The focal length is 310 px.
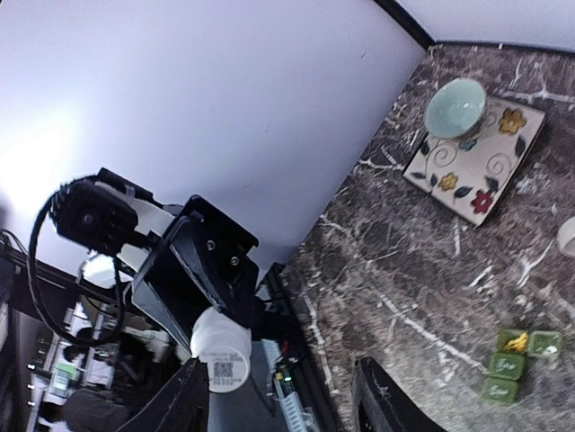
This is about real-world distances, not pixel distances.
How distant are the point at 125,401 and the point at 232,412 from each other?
300.6cm

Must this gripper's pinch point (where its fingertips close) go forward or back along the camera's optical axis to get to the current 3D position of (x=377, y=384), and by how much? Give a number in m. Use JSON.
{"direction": "back", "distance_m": 0.019}

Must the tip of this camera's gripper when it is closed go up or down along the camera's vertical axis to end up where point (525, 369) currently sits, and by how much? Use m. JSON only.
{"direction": "down", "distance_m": 0.121}

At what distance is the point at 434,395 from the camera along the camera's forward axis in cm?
32.9

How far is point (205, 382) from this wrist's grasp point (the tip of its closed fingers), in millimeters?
27

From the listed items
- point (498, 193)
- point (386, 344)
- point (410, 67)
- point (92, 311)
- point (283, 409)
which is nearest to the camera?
point (498, 193)

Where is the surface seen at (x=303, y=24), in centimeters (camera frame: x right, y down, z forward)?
(5.3, -42.3, 58.9)

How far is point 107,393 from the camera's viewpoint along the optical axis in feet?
8.623

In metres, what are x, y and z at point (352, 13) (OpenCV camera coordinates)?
(0.171, -0.471, 0.598)

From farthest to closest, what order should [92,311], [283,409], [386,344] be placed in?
1. [92,311]
2. [283,409]
3. [386,344]

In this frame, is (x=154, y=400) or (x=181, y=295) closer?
(x=154, y=400)

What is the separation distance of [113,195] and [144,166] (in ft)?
1.732

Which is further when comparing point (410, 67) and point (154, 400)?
point (410, 67)

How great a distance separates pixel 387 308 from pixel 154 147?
56.9 centimetres

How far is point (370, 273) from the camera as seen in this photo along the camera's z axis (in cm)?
53.4

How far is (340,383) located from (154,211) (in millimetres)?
440

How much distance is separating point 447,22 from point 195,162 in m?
0.657

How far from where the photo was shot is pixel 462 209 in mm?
402

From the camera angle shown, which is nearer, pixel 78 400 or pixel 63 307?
pixel 63 307

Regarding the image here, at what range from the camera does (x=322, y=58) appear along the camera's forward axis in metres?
0.632

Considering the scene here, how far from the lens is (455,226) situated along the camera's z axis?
41.6 cm

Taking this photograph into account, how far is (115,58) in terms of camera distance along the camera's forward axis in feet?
1.724

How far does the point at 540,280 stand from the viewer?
27.3cm

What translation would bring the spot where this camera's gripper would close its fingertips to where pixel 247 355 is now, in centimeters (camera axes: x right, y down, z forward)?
(-1.4, 0.8, 3.1)

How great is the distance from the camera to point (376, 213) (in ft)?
1.905

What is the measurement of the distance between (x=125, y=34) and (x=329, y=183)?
1.952 feet

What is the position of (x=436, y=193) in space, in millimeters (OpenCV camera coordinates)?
(254, -37, 454)
